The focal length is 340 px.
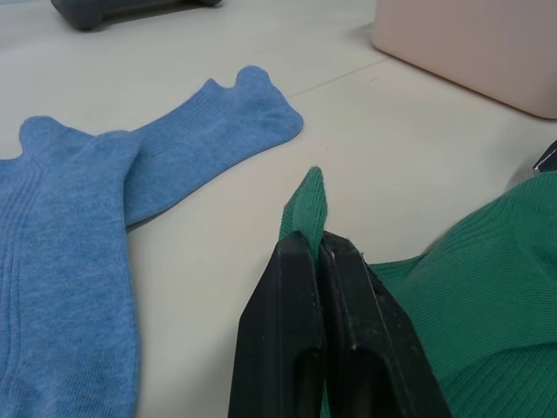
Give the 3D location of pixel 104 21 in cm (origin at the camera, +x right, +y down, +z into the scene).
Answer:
(-21.8, -22.9, 41.1)

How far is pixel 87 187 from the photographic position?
17.2 centimetres

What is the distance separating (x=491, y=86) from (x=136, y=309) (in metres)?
0.332

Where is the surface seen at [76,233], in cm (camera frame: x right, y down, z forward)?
(-9.4, 1.2, 15.4)

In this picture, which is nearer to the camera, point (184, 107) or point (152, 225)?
point (152, 225)

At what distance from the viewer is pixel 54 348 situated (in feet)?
0.407

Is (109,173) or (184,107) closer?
(109,173)

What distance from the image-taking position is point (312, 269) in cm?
7.1

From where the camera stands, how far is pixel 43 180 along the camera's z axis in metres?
0.181

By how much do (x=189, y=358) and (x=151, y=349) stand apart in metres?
0.016

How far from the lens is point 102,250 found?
0.149 m

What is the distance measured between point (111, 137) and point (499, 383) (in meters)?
0.221

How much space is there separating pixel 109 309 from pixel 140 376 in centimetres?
2.9

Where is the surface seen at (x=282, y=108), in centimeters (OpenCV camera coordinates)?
(0.1, -7.7, 26.5)

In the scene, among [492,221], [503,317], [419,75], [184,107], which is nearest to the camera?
[503,317]

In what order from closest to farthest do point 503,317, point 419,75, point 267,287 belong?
point 267,287, point 503,317, point 419,75

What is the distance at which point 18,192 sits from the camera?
17.8 cm

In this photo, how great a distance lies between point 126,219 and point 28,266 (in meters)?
0.047

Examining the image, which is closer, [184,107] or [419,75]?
[184,107]

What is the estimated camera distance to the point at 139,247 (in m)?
0.175

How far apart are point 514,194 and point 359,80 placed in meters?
0.215

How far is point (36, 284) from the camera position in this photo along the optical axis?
139 millimetres

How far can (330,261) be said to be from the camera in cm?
7.3
